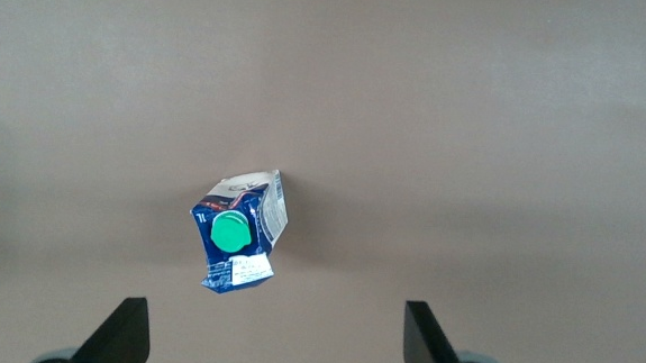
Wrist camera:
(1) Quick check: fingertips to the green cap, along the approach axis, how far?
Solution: 7.3 inches.
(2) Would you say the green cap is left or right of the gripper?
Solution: Left.
